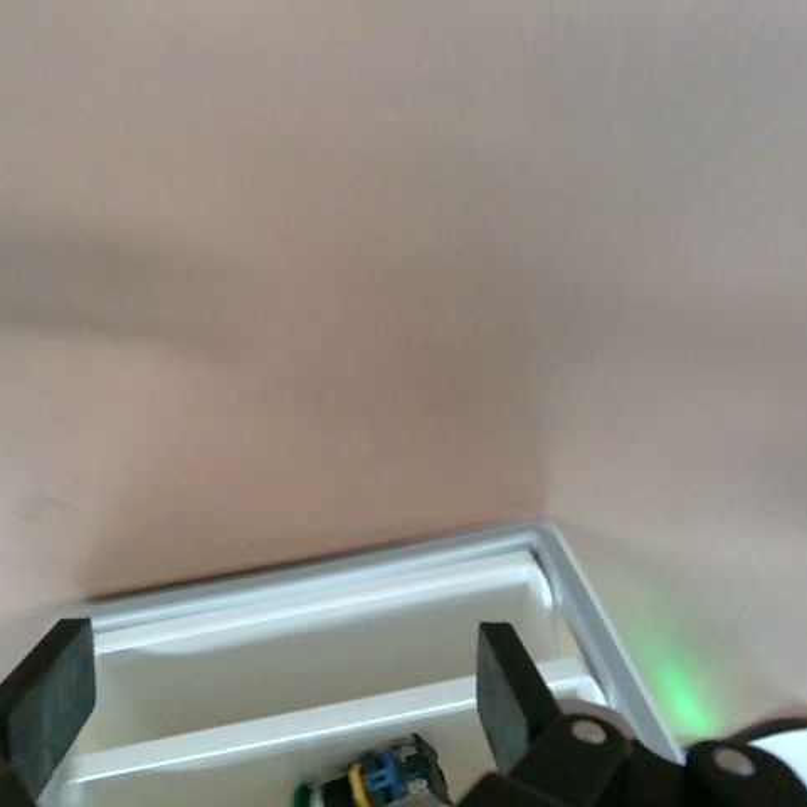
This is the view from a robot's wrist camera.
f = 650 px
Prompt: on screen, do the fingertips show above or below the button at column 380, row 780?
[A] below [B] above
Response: B

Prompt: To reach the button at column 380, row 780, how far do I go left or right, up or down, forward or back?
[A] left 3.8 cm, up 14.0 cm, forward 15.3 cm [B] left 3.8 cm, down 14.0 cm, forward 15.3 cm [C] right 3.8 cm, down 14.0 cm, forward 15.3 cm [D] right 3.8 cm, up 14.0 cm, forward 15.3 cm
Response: C

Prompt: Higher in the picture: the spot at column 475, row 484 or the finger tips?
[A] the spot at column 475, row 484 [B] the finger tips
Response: A

